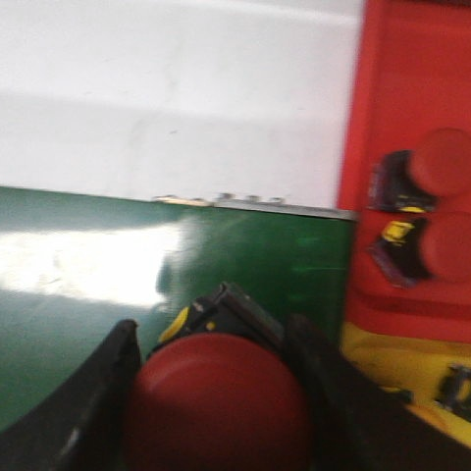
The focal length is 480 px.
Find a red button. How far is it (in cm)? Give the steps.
Pixel: (217, 402)
Endpoints: (130, 401), (305, 401)
Apparent size = 305 - 130 = 175 px
Real size ≈ 3.3 cm
Distance = focal length × real size / apparent size = 480 × 3.3 / 175 = 9.1 cm
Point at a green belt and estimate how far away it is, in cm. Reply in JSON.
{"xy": [17, 314], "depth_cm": 24.3}
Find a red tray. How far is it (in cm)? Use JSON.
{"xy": [428, 59], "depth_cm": 33.9}
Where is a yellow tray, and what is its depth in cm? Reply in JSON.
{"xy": [389, 368], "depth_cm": 31.1}
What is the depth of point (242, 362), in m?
0.089
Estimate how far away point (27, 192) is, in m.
0.250
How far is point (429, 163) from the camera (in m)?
0.251
